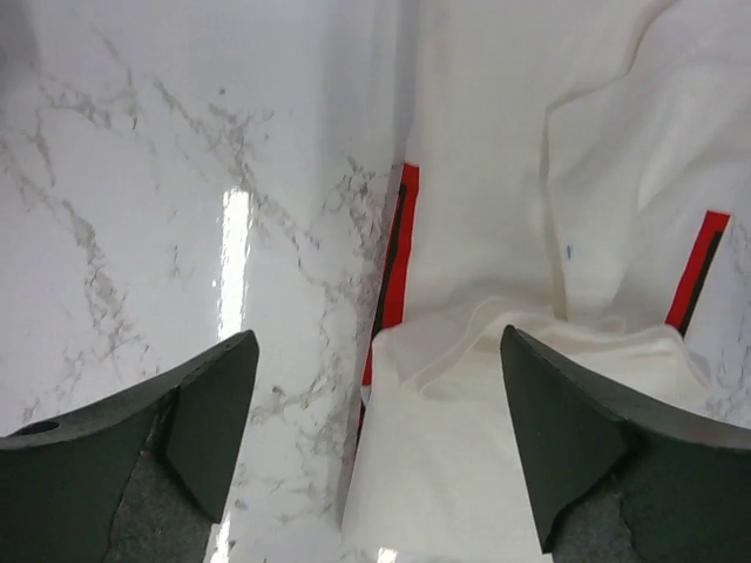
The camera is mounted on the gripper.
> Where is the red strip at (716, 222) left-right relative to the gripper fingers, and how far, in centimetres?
Right 21.0 cm
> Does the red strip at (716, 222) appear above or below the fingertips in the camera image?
Above
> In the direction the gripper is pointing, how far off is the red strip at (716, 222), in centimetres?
12.8 cm
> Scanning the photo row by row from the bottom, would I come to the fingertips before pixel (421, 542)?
No
